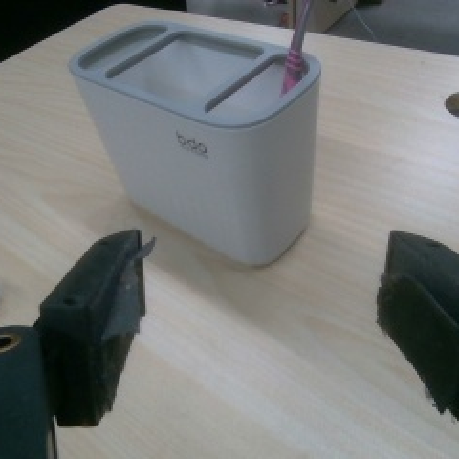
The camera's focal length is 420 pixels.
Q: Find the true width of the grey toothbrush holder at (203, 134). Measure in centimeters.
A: roughly 14.0 centimeters
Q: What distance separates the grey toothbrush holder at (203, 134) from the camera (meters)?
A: roughly 0.199 meters
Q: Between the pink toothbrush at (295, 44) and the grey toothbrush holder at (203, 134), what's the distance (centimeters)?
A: roughly 7.4 centimeters
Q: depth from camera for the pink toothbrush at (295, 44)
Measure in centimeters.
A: roughly 21.9 centimeters
